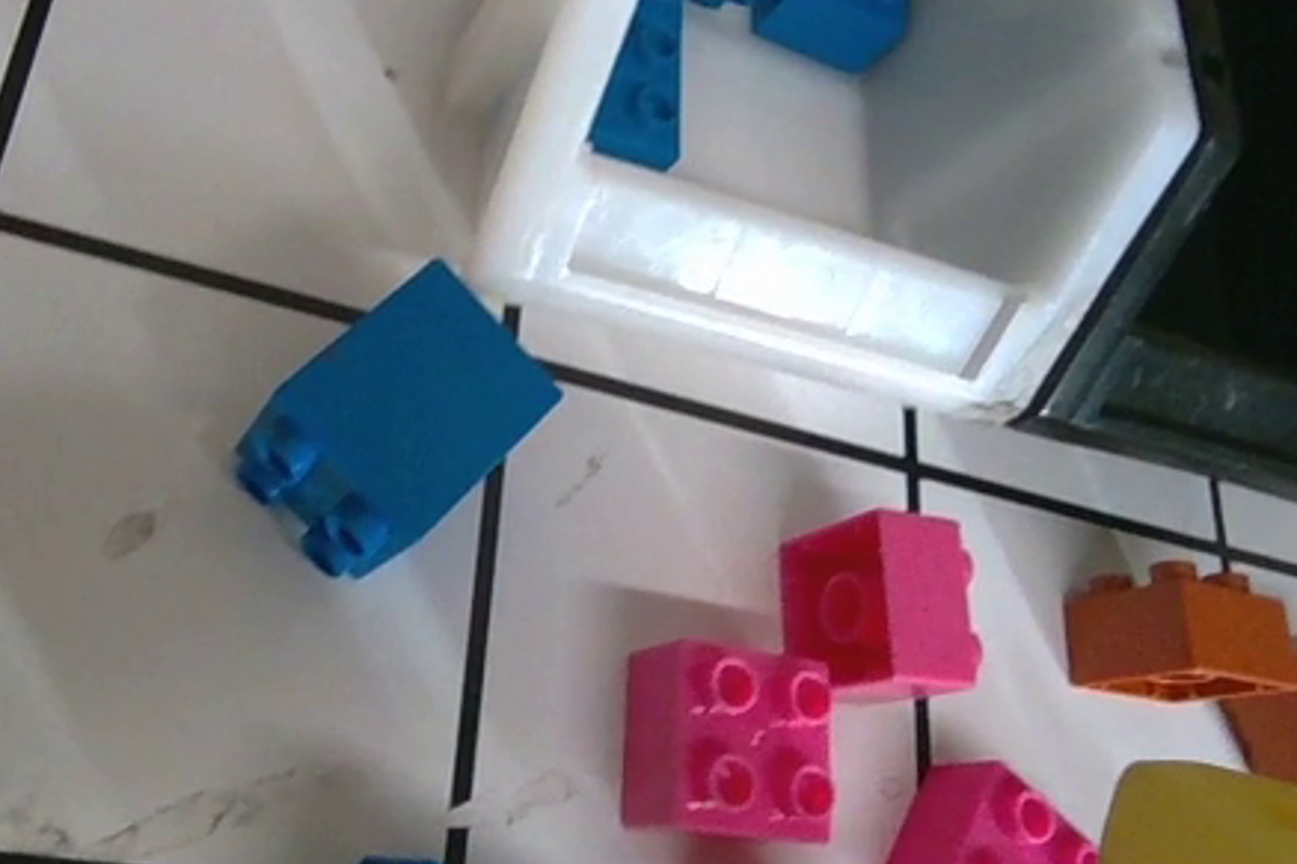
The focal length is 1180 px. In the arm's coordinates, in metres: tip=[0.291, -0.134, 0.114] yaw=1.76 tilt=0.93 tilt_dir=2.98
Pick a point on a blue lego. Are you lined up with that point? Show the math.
Blue lego: at (372, 443)
Spot straight below the gripper: (228, 847)
Offset right in the image ≈ 0.009 m
Offset up in the image ≈ 0.057 m
Image right, in the arm's axes = (cos(yaw), sin(yaw)) = (cos(1.76), sin(1.76)) = (-0.188, 0.982)
Image up, in the arm's axes = (-sin(yaw), cos(yaw)) = (-0.982, -0.188)
Move = offset right × image right + offset up × image up = 0.009 × (-0.188, 0.982) + 0.057 × (-0.982, -0.188) = (-0.058, -0.002) m
Target = tip + move = (0.291, -0.134) + (-0.058, -0.002) = (0.233, -0.136) m
Length of the move = √((-0.058)² + (-0.002)²) = 0.058 m
Lined up (within 0.02 m)? 0.058 ≥ 0.02, so no
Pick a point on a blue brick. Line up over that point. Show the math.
Blue brick: at (841, 13)
Spot straight below the gripper: (228, 847)
Offset right in the image ≈ 0.121 m
Offset up in the image ≈ 0.185 m
Image right, in the arm's axes = (cos(yaw), sin(yaw)) = (cos(1.76), sin(1.76)) = (-0.188, 0.982)
Image up, in the arm's axes = (-sin(yaw), cos(yaw)) = (-0.982, -0.188)
Move = offset right × image right + offset up × image up = 0.121 × (-0.188, 0.982) + 0.185 × (-0.982, -0.188) = (-0.204, 0.084) m
Target = tip + move = (0.291, -0.134) + (-0.204, 0.084) = (0.087, -0.050) m
Length of the move = √((-0.204)² + 0.084²) = 0.221 m
Lined up already (within 0.02 m)? 0.221 ≥ 0.02, so no
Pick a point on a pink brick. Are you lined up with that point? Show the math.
Pink brick: at (728, 725)
Spot straight below the gripper: (228, 847)
Offset right in the image ≈ 0.079 m
Offset up in the image ≈ 0.020 m
Image right, in the arm's axes = (cos(yaw), sin(yaw)) = (cos(1.76), sin(1.76)) = (-0.188, 0.982)
Image up, in the arm's axes = (-sin(yaw), cos(yaw)) = (-0.982, -0.188)
Move = offset right × image right + offset up × image up = 0.079 × (-0.188, 0.982) + 0.020 × (-0.982, -0.188) = (-0.034, 0.074) m
Target = tip + move = (0.291, -0.134) + (-0.034, 0.074) = (0.257, -0.060) m
Length of the move = √((-0.034)² + 0.074²) = 0.081 m
Lined up (within 0.02 m)? 0.081 ≥ 0.02, so no
